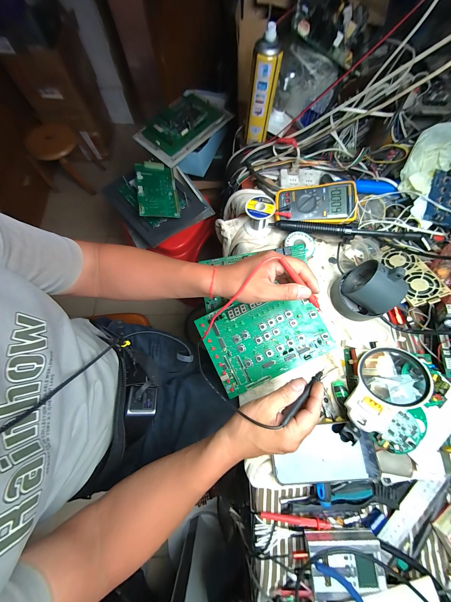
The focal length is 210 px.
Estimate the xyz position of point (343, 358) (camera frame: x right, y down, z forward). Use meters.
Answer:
(0.239, 0.116, 0.418)

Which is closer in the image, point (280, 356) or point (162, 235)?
point (280, 356)

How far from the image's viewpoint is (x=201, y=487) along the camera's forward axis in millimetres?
266

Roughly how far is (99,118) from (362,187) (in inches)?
63.40

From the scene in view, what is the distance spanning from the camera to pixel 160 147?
2.329 feet

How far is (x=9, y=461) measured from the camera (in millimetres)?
191

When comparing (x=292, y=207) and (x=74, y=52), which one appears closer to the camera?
(x=292, y=207)

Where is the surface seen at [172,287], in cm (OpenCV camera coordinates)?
(-8.3, -2.1, 32.7)

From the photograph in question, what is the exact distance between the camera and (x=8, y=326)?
0.681ft

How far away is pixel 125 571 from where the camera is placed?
0.805ft

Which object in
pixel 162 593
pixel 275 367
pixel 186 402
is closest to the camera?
pixel 275 367

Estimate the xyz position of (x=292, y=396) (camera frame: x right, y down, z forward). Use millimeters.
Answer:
(90, 128, 277)

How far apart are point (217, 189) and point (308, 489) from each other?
0.977 meters

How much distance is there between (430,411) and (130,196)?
905mm

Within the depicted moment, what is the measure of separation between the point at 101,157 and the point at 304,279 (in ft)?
5.337

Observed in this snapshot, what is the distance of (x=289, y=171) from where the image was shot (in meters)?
0.546

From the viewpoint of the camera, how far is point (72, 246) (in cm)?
29.3

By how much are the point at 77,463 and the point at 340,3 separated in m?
1.116

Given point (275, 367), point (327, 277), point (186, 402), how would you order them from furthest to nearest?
point (327, 277)
point (186, 402)
point (275, 367)

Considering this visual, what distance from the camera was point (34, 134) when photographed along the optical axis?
1034 mm

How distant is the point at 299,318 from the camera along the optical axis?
38.8 cm

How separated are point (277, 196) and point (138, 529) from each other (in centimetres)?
61.6

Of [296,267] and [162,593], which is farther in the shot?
[162,593]
